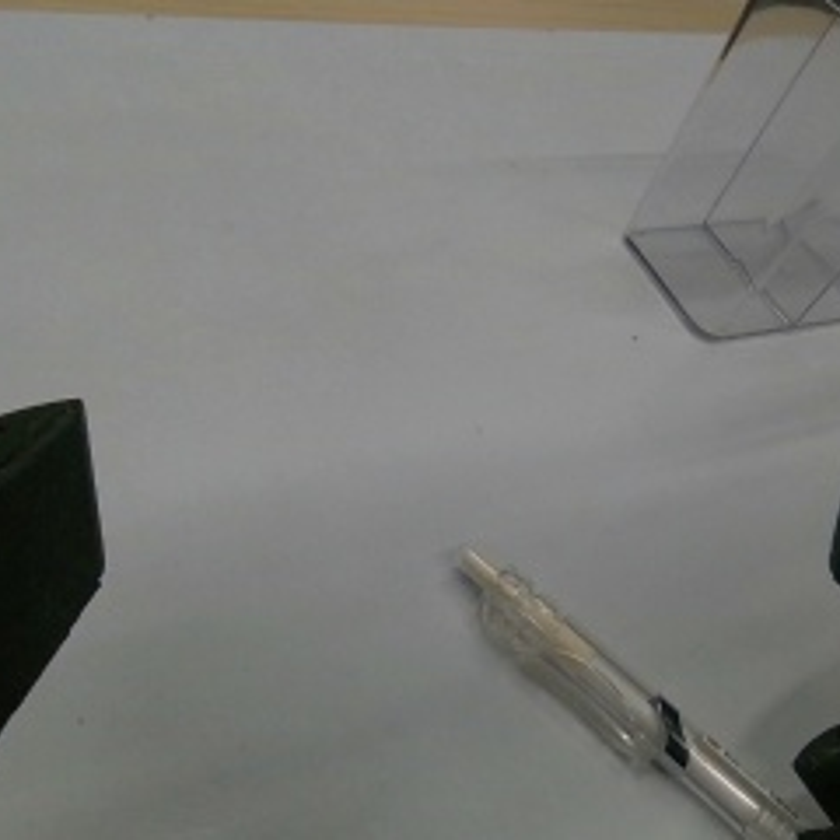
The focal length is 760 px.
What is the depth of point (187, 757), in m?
0.148
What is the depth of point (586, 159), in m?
0.321
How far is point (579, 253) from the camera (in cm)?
27.8
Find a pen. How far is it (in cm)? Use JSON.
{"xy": [603, 691], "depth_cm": 17.2}
